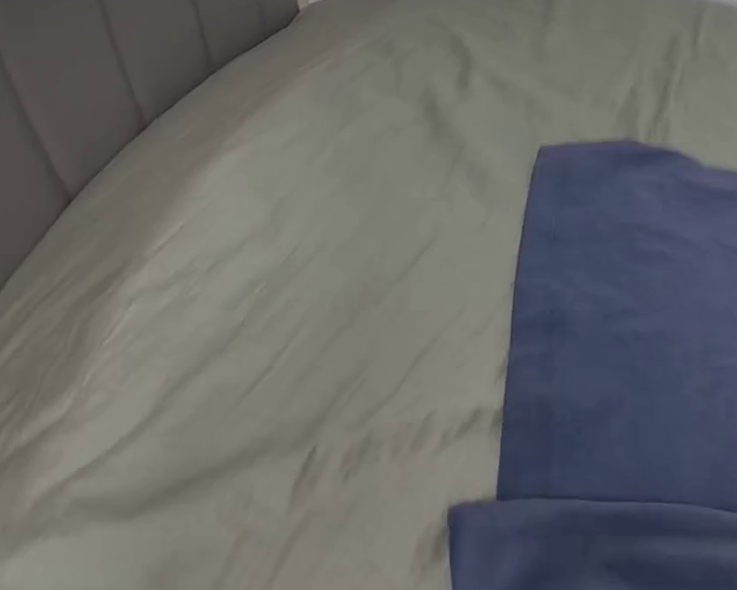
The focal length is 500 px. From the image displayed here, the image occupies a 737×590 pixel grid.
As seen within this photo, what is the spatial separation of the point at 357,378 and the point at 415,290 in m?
0.057

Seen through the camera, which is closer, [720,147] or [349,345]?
[349,345]

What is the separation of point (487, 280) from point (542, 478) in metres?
0.111

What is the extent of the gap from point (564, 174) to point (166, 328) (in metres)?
0.256

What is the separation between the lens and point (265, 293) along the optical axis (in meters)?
0.286

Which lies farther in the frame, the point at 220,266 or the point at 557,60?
the point at 557,60

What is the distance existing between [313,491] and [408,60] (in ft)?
1.503

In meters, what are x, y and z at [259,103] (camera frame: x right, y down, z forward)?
(-0.124, -0.201, 0.518)

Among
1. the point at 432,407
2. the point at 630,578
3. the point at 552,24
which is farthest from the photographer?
the point at 552,24

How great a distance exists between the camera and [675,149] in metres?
0.305

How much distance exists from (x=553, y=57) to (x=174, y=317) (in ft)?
1.351

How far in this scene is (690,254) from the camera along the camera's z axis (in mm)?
226

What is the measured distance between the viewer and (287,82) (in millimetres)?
548

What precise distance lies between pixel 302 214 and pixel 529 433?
0.697 feet

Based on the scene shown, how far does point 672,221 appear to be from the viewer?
0.810 feet

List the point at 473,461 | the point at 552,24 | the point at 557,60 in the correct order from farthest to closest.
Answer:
the point at 552,24 > the point at 557,60 > the point at 473,461

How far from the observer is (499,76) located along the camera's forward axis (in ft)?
1.427

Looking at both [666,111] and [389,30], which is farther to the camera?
[389,30]

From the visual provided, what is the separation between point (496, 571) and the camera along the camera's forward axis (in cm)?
14.7

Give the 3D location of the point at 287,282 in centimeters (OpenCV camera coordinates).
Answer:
(-4.6, -0.8, 28.6)

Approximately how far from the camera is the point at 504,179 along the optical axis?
30.9cm

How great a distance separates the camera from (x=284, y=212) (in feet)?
1.118

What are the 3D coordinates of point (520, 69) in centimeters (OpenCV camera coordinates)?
(12.5, -22.0, 44.2)
